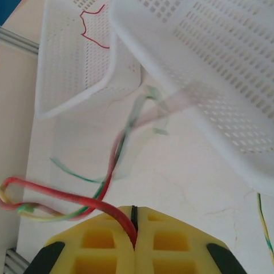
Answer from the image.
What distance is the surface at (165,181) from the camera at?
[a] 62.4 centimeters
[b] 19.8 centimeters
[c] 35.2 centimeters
c
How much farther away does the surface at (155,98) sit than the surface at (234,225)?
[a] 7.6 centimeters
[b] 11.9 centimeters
b
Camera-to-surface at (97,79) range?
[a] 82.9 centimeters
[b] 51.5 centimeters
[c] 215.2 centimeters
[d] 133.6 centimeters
b
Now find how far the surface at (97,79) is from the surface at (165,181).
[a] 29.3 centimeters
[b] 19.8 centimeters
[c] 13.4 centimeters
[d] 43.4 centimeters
a
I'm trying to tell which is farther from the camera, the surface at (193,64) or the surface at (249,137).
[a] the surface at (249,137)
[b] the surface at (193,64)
b
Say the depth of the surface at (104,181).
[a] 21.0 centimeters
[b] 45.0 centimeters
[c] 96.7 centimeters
b
